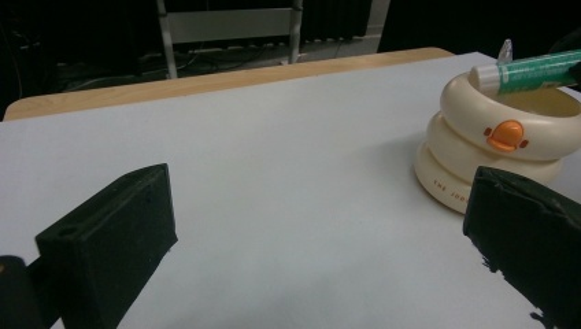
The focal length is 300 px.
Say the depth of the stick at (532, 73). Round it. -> 21 centimeters.
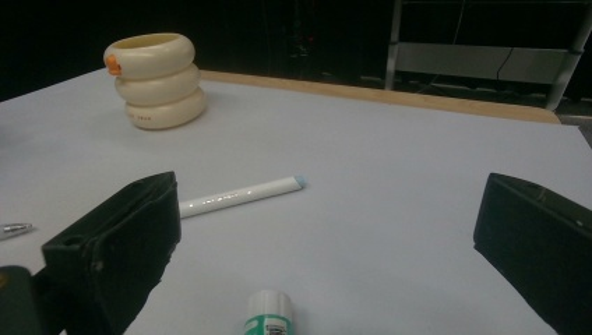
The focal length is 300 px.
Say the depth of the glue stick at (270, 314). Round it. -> 15 centimeters.
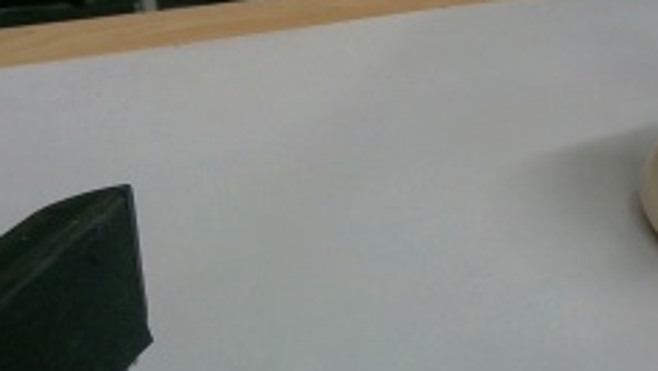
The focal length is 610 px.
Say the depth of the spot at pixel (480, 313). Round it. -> 23 centimeters.
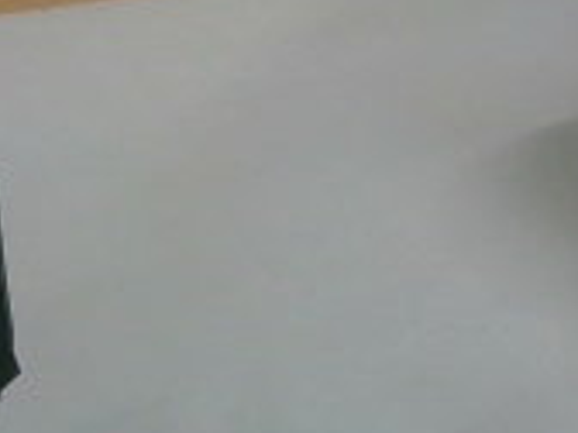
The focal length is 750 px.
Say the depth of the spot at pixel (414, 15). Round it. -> 40 centimeters.
